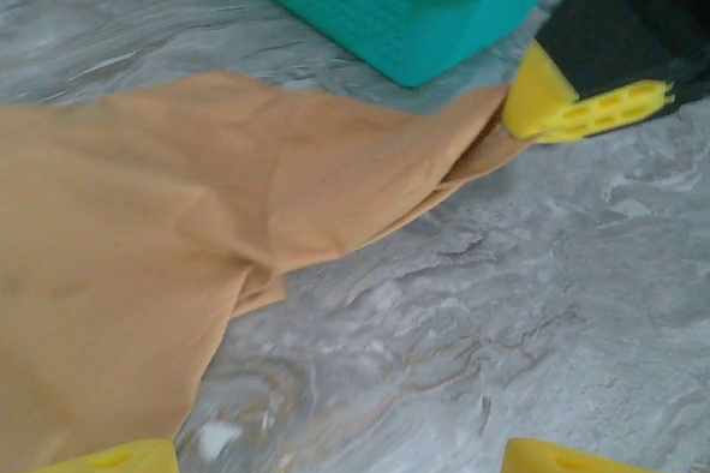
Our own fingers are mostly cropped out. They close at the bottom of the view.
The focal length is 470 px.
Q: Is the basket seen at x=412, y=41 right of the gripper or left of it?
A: Right
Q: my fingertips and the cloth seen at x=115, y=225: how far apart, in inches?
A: 9.1 inches
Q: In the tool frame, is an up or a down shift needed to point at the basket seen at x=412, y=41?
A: Up
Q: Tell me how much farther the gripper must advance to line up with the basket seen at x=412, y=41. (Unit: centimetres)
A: 35.6 centimetres
